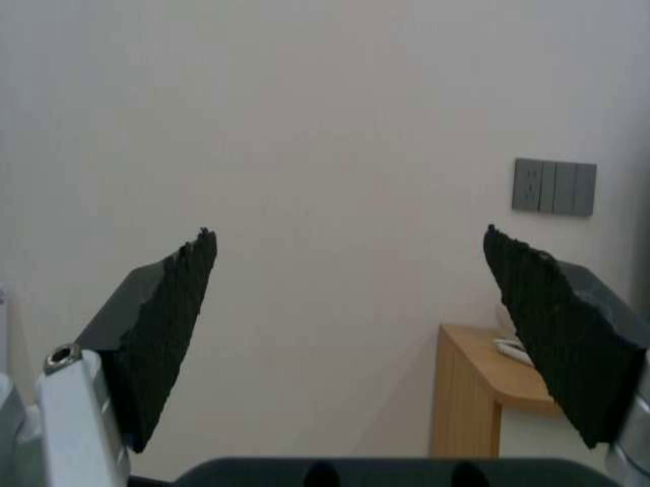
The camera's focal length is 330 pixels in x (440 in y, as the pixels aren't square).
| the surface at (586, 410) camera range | 82 mm |
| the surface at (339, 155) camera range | 767 mm |
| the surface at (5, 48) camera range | 810 mm |
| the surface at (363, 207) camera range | 768 mm |
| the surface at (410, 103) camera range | 750 mm |
